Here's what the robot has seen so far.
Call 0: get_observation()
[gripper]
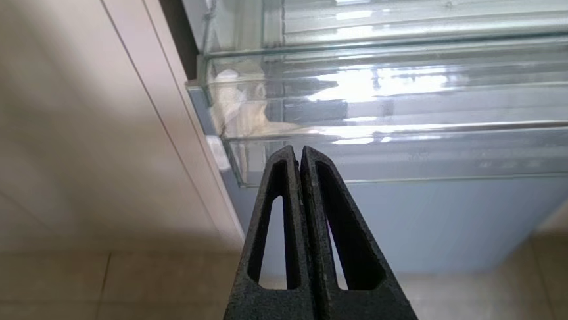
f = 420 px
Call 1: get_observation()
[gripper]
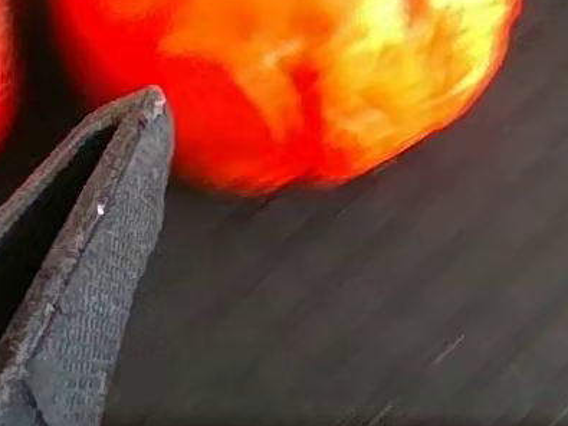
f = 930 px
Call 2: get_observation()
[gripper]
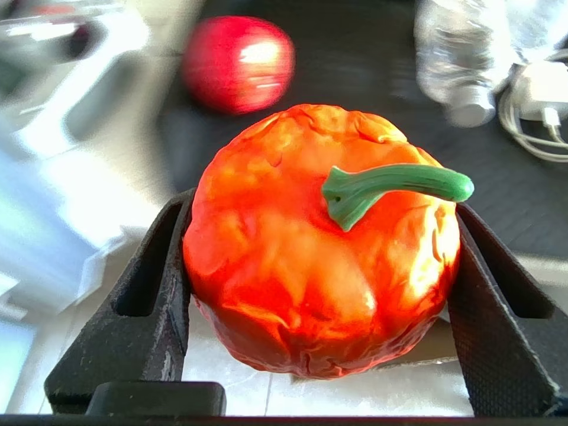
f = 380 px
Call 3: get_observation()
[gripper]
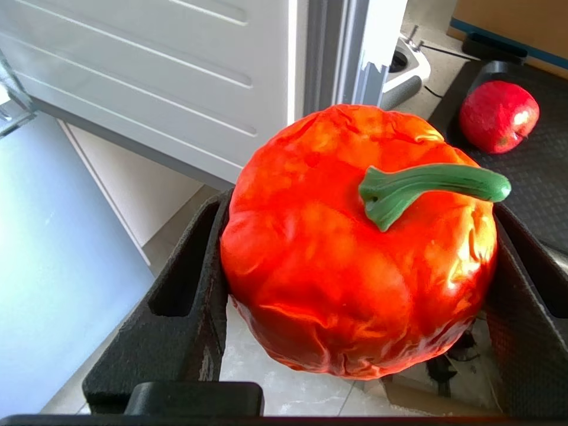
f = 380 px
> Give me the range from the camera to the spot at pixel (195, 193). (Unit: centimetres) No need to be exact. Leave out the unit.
136
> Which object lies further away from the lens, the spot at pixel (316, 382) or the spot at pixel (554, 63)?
spot at pixel (316, 382)
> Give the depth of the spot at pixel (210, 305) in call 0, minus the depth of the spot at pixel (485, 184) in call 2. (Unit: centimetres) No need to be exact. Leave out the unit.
85
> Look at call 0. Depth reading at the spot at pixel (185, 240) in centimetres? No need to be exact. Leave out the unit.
116
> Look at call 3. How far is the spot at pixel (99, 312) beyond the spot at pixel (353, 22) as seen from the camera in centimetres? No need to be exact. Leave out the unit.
79
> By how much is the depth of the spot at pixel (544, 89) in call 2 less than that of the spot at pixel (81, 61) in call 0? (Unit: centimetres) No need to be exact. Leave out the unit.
27
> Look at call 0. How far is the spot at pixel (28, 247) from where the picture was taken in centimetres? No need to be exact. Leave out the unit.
122
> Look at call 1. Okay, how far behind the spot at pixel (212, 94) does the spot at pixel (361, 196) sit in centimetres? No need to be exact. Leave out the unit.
3
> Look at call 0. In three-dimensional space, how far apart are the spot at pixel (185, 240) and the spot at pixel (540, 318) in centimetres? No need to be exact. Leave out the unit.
93
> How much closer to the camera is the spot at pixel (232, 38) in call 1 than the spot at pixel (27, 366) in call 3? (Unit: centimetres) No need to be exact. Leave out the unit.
79
